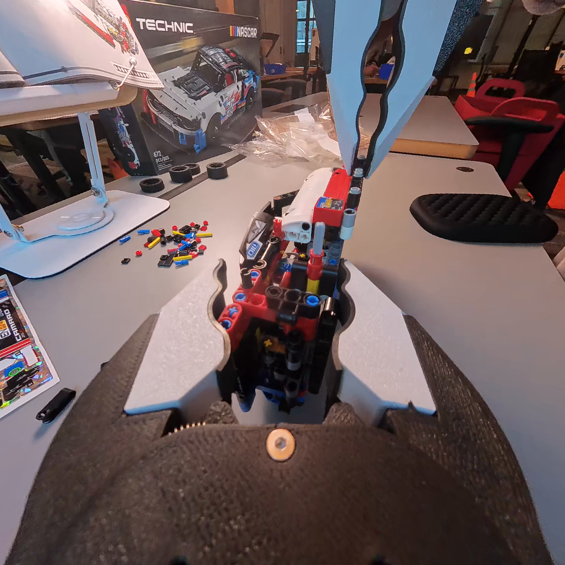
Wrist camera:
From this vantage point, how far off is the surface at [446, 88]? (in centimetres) 475.1 cm.
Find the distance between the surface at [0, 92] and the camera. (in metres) 0.220 m.
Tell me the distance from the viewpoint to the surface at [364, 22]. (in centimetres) 13.3 cm.
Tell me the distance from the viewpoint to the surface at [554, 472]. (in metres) 0.148 m.
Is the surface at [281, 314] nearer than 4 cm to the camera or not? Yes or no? No.
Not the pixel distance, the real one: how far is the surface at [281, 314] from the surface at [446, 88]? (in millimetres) 6911 mm.
